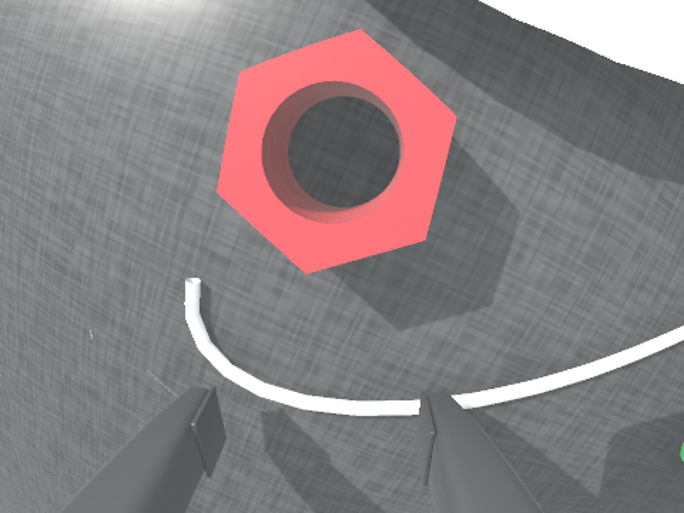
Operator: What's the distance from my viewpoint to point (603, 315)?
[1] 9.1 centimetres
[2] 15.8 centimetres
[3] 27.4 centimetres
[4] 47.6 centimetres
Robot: [1]
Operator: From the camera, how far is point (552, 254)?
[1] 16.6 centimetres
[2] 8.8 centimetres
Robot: [2]
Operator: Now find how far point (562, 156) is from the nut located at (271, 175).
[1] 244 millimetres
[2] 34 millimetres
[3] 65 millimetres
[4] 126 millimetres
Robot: [3]
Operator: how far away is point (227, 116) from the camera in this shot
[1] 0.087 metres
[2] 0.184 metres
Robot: [1]
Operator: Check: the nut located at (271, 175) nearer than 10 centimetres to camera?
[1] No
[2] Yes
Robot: [2]
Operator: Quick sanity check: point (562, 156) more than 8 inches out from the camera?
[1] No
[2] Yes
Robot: [1]
